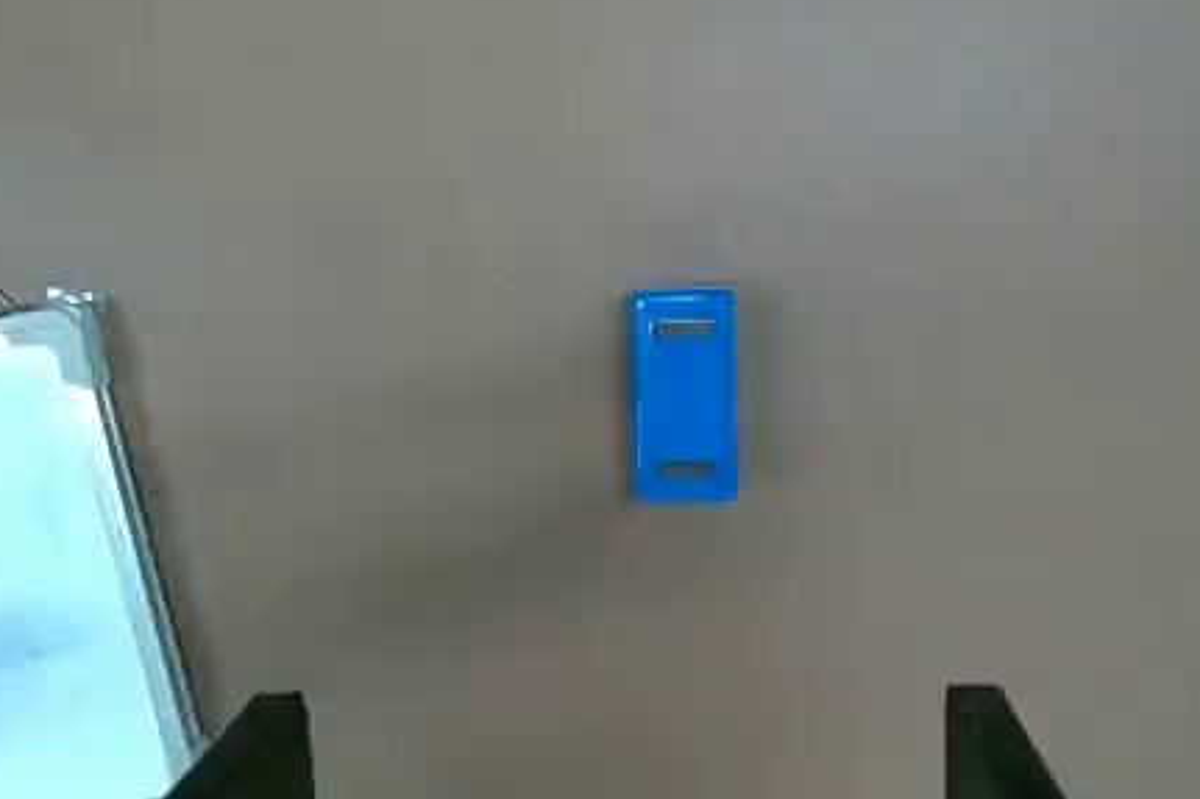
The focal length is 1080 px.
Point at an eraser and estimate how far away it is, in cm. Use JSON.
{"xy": [686, 391], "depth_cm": 54.1}
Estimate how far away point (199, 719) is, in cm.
59.8
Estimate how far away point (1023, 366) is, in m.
0.570
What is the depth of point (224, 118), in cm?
56.4
